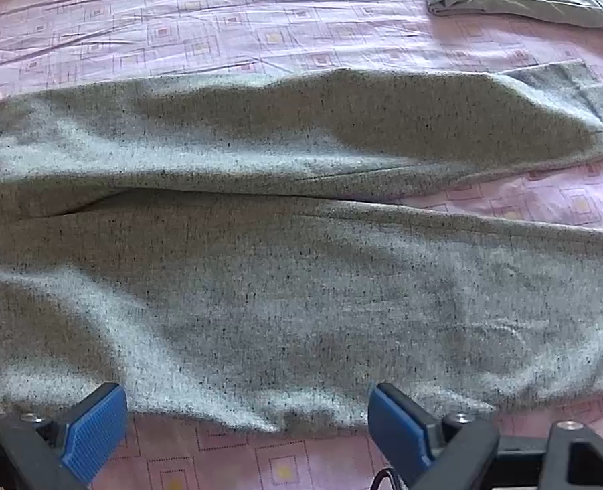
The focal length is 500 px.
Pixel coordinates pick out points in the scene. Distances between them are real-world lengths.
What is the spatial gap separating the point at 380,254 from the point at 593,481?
0.31 m

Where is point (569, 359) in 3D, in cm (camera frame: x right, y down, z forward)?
(21.8, 8.7, 35.3)

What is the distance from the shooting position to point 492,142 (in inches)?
17.67

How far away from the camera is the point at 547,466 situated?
78 millimetres

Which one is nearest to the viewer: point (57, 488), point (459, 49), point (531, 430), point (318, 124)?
point (57, 488)

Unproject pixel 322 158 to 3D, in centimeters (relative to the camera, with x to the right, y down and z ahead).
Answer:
(1.9, -7.5, 43.1)

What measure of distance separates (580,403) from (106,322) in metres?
0.37

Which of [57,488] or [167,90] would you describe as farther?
[167,90]

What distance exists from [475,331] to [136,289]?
0.872 feet

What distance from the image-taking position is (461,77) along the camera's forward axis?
0.43 m

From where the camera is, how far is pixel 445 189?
1.395ft

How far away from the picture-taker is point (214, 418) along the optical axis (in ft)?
1.04

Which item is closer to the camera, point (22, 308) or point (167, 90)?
point (22, 308)

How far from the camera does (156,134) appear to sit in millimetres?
448

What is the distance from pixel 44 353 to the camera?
0.33 meters

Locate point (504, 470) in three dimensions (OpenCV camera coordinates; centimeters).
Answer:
(4.4, 4.6, 9.1)

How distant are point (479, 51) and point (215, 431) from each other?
48.8cm

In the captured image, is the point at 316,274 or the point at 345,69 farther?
the point at 345,69

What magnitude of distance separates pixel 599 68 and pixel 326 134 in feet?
1.29

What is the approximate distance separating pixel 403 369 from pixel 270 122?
250 millimetres

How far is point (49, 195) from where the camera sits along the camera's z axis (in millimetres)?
387

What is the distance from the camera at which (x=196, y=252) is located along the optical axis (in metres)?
0.39

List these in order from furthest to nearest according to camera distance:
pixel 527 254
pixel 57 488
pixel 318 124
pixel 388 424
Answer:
pixel 318 124 → pixel 527 254 → pixel 388 424 → pixel 57 488
